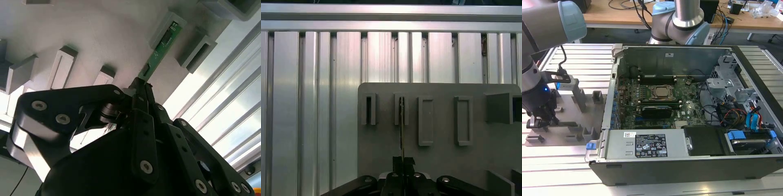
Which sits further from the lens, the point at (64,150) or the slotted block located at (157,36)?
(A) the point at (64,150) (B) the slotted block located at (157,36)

(B) the slotted block located at (157,36)

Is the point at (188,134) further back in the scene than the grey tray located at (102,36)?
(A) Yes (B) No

(B) No

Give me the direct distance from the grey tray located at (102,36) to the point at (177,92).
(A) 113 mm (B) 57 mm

(A) 113 mm

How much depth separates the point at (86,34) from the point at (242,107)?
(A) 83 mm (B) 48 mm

(B) 48 mm

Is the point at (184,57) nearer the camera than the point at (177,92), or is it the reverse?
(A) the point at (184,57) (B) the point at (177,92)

(A) the point at (184,57)

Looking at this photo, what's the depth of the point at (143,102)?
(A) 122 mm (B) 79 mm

(A) 122 mm

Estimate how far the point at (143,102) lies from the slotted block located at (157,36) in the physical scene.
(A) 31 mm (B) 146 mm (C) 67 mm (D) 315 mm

(C) 67 mm

